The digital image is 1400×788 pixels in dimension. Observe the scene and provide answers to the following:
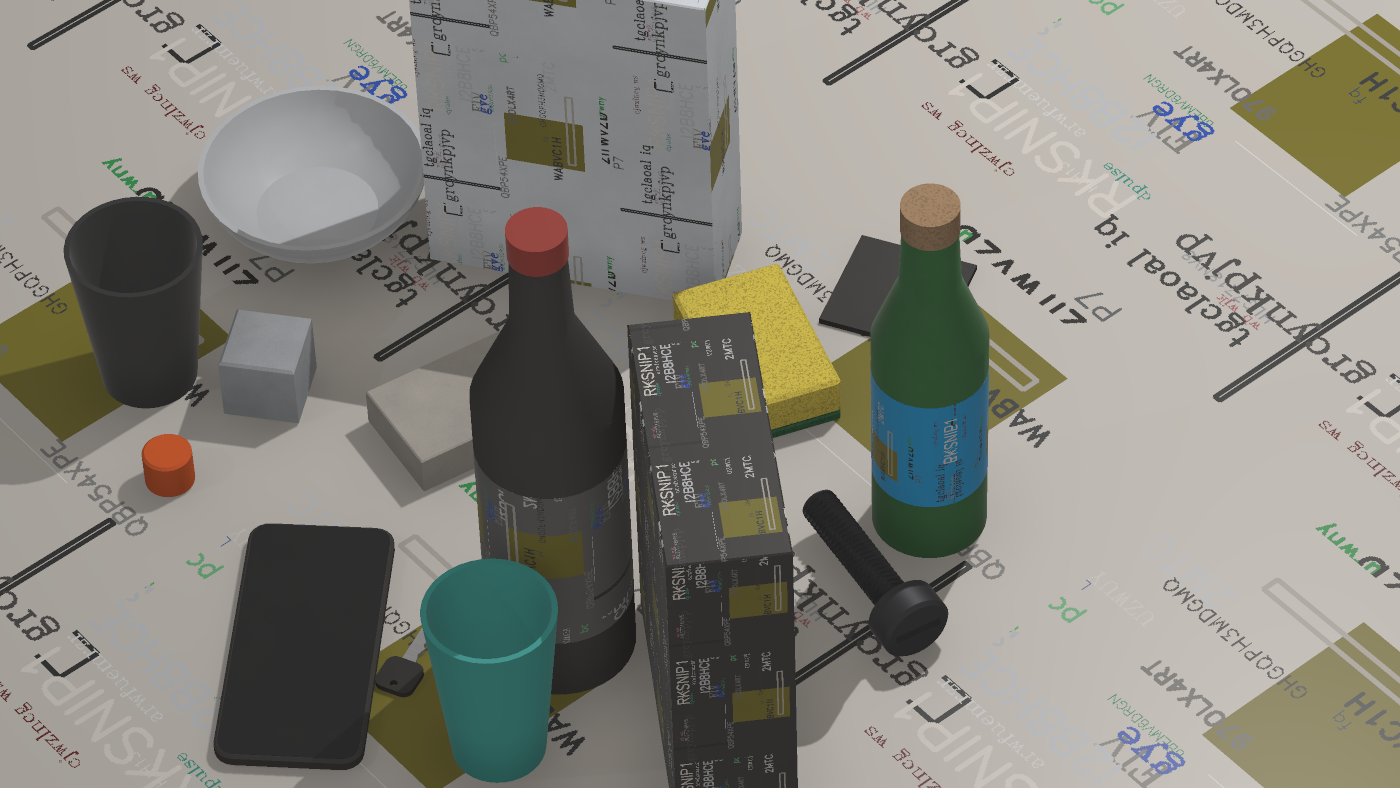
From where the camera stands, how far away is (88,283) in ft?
10.653

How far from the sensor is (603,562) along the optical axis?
3.117 m

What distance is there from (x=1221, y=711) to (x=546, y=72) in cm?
48.4

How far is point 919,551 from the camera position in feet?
10.602

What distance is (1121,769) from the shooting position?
10.291 feet

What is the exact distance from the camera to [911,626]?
3.171 metres

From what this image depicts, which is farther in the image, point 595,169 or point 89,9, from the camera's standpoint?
point 89,9

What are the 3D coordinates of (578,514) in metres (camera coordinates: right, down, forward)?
(-0.060, 0.059, 3.081)

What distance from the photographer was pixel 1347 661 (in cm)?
318.1

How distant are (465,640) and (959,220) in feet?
1.067

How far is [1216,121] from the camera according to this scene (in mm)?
3444

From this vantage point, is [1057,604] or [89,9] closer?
[1057,604]

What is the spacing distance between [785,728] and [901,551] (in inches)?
8.23

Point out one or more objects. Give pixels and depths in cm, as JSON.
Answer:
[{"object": "phone", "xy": [305, 647], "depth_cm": 319.3}, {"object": "bottle", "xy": [556, 457], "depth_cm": 304.6}]

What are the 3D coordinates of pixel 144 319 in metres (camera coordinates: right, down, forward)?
(-0.289, -0.039, 3.256)

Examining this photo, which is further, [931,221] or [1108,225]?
[1108,225]

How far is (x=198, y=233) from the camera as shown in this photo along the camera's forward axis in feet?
10.727

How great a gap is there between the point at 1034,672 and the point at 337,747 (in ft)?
1.168
